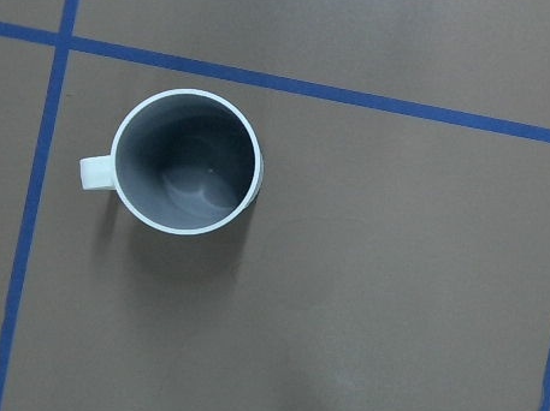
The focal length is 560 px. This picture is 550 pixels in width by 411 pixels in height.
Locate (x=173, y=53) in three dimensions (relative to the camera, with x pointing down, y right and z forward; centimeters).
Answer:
(-11.3, -7.4, 41.4)

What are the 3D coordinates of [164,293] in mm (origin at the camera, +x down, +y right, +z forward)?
(66, -82, 422)

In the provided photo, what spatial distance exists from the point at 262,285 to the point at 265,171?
0.085 m

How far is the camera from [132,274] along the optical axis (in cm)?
42.2

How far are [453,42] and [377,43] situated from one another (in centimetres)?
5.7

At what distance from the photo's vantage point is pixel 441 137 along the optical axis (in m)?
0.408

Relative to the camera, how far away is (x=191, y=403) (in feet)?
1.390

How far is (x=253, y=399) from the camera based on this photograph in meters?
0.422

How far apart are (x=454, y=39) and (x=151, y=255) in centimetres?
27.7

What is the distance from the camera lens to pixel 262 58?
1.349ft

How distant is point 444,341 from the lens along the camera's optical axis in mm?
415

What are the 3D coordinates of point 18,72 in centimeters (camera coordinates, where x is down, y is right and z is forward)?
(-9.8, -18.8, 41.9)

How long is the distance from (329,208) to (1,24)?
276 mm

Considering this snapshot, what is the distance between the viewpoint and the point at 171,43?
41.4cm

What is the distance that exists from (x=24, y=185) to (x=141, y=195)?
0.397 feet

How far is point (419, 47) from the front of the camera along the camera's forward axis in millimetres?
406

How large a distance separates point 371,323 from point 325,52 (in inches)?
8.11

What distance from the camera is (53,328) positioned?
0.426 metres
